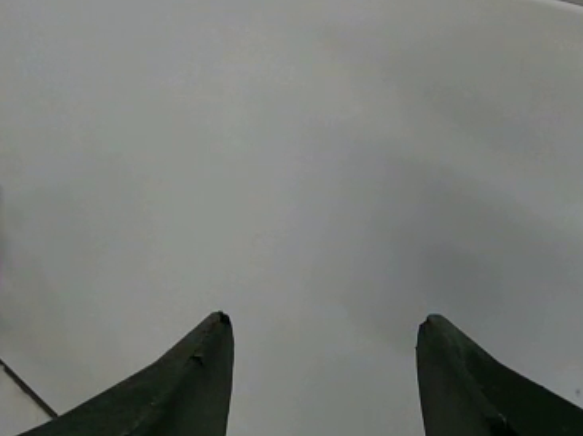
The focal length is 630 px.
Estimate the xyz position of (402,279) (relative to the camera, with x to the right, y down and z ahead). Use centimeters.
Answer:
(6.0, 3.3, 33.3)

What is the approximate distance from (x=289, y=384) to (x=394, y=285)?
94mm

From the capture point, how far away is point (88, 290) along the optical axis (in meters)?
0.463

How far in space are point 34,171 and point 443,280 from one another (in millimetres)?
327

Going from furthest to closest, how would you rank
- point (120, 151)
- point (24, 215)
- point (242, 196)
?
point (24, 215) > point (120, 151) > point (242, 196)

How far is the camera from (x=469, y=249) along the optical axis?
0.313 m

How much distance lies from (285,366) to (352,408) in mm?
48

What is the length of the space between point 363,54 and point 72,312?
289 millimetres

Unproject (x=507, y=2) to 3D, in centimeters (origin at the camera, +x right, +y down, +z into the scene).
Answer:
(10.4, -10.4, 29.8)

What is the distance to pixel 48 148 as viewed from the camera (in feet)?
1.568

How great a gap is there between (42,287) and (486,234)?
0.344m

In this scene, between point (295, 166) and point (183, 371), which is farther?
point (295, 166)

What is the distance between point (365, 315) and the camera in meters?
0.345

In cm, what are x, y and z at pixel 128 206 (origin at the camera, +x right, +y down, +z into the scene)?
(-11.1, -0.8, 43.7)

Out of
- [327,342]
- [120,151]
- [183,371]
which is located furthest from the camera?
[120,151]

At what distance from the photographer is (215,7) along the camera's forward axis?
1.282 ft

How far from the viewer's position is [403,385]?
0.335m

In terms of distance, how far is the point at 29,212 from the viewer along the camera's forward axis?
0.494 metres

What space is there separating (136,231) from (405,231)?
0.196 meters

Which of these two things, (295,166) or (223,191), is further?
(223,191)

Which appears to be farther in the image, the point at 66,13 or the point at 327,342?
the point at 66,13

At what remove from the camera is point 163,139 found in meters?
0.418

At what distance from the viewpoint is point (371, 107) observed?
0.338 meters
